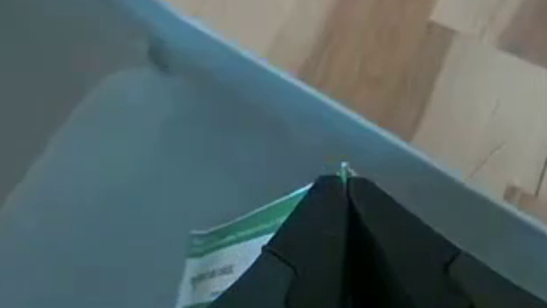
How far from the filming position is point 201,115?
183mm

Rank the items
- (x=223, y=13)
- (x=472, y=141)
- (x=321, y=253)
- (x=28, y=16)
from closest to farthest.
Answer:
(x=321, y=253)
(x=28, y=16)
(x=472, y=141)
(x=223, y=13)

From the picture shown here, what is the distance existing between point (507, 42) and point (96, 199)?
0.467 feet

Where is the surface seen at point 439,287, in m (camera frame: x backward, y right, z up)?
(-0.066, 0.019, -0.015)

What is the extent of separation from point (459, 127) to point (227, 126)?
2.87 inches

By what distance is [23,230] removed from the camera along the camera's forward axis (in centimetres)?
18.4

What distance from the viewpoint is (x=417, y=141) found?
175 mm

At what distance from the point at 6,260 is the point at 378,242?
14.4cm

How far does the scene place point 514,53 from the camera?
17.8cm

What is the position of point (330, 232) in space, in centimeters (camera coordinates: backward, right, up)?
(-8.1, 0.8, -1.1)

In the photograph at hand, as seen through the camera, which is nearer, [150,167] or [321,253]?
[321,253]

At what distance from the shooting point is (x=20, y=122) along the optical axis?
0.587 feet

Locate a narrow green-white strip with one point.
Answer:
(234,254)

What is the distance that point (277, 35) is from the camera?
0.627ft

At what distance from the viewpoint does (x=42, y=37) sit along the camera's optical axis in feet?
0.526

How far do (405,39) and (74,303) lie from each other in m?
0.133

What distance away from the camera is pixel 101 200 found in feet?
0.603

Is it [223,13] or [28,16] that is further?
[223,13]
